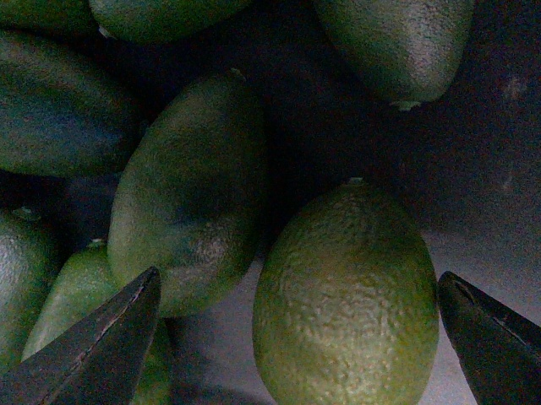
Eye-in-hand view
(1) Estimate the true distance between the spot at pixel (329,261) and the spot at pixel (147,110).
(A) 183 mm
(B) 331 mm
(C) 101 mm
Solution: C
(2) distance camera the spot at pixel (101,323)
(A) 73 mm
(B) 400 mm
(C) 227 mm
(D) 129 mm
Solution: A
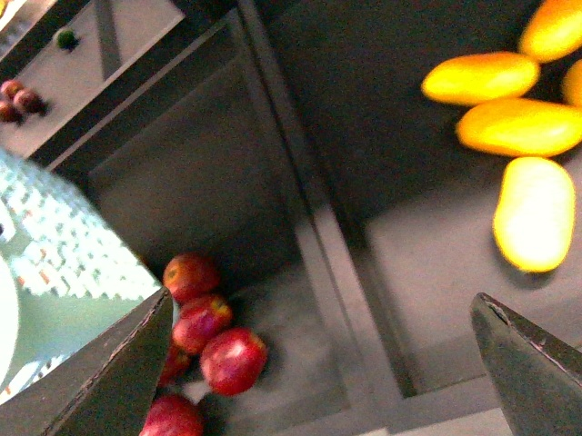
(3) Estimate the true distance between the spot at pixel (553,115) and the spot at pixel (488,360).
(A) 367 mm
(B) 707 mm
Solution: A
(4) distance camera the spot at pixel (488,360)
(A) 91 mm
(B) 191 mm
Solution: A
